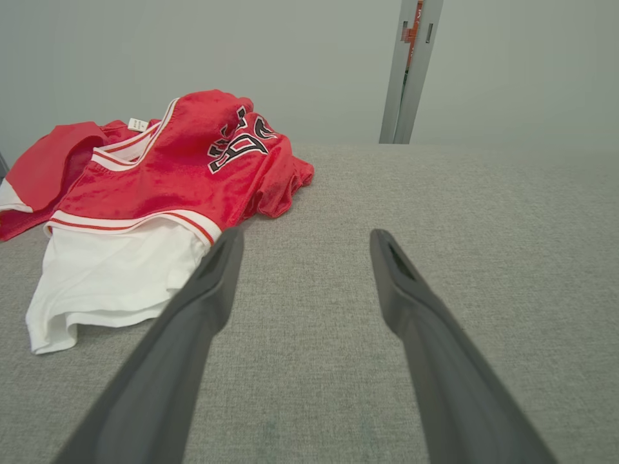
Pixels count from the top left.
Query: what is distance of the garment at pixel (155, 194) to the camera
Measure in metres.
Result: Estimated at 0.268 m.
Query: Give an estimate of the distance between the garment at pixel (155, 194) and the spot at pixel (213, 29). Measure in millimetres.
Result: I'd say 505 mm.
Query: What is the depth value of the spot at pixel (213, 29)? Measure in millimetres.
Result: The spot at pixel (213, 29) sits about 601 mm away.
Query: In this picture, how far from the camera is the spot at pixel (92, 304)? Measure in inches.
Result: Maybe 7.6 in.
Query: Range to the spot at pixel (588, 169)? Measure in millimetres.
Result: About 404 mm from the camera.
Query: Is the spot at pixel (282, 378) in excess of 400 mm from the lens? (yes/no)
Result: no
